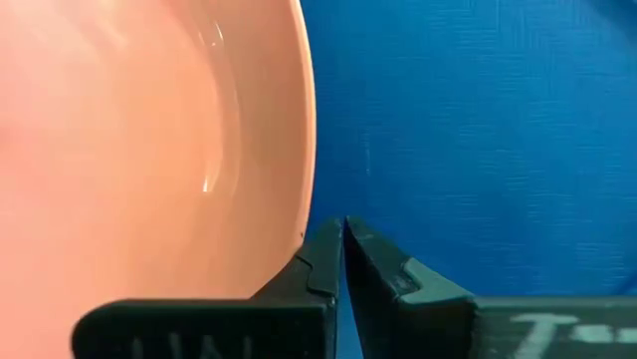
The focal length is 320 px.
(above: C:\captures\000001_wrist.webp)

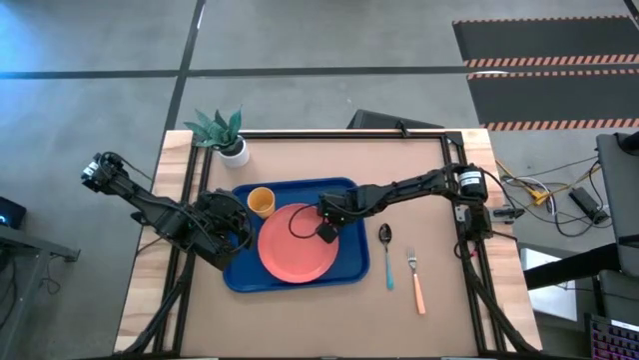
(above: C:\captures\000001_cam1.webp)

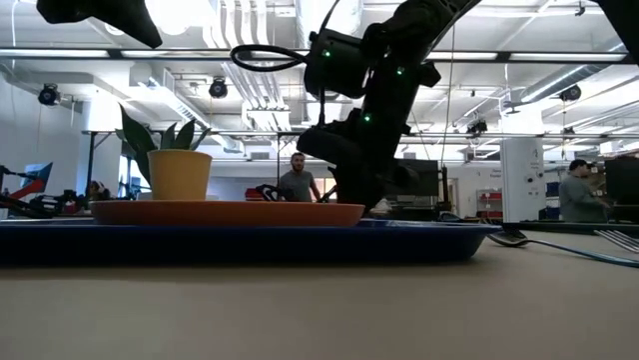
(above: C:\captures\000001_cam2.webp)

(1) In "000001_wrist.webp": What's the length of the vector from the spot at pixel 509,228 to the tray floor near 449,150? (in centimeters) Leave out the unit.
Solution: 3.6
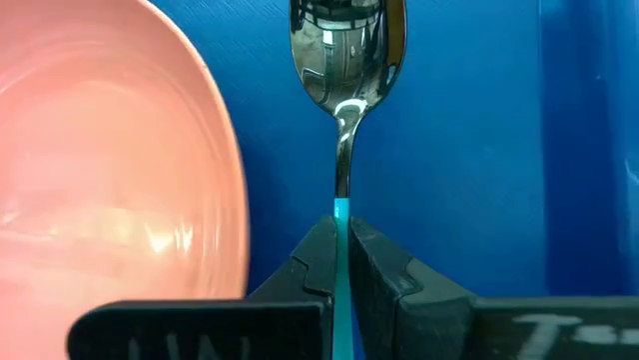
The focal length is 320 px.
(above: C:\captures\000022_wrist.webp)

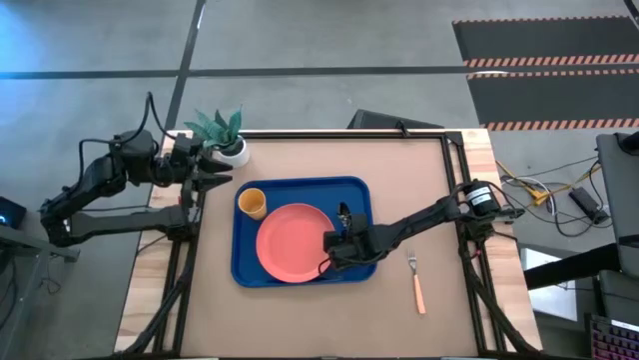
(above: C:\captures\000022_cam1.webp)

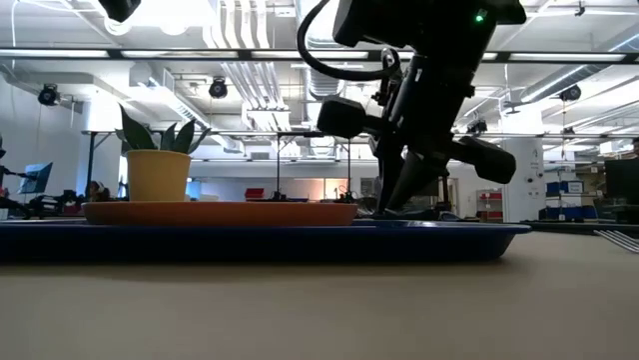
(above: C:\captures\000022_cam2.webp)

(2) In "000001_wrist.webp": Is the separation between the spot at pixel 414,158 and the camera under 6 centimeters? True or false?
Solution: false
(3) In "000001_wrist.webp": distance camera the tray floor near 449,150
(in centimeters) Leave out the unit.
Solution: 11.8
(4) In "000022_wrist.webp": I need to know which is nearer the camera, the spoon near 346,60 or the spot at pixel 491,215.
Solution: spoon near 346,60
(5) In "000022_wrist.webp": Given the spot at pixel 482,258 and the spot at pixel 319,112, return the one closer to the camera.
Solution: spot at pixel 482,258
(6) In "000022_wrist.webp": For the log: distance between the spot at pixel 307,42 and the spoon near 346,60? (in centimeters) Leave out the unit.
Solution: 1.5
